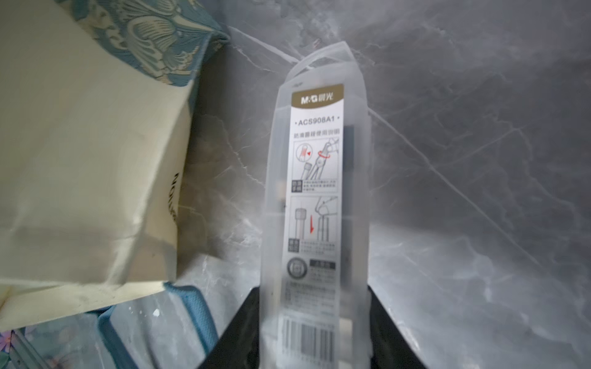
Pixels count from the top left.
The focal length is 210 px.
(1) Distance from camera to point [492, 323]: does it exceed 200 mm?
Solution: No.
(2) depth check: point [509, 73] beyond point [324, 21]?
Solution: No.
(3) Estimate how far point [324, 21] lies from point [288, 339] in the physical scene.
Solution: 218 mm.
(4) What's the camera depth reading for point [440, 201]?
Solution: 140 mm.
